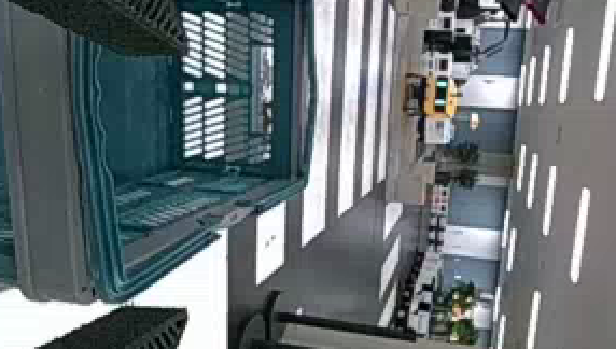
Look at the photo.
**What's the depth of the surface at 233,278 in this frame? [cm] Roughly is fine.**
The depth is 240 centimetres.

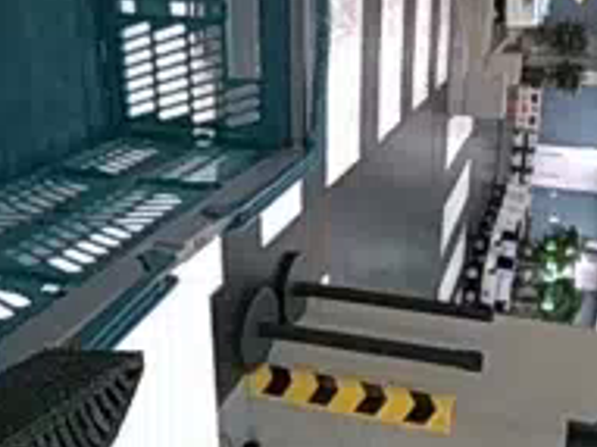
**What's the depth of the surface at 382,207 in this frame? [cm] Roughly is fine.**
The depth is 452 centimetres.

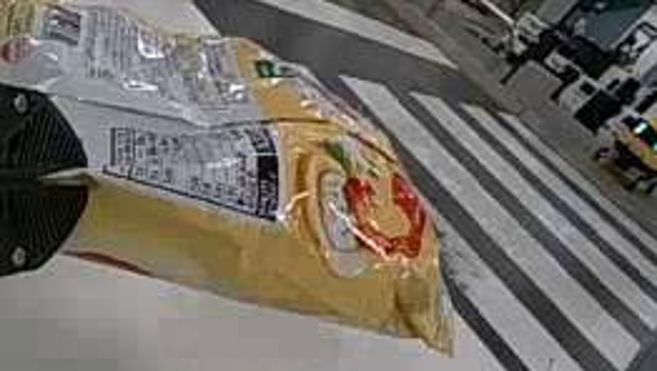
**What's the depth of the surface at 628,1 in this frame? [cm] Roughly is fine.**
The depth is 593 centimetres.

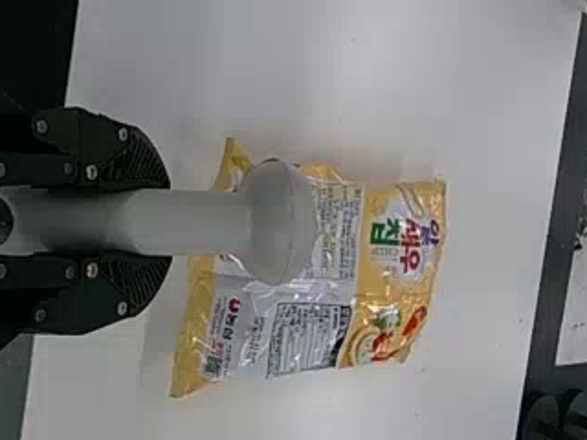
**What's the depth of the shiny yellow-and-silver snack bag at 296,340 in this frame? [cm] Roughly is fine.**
The depth is 30 centimetres.

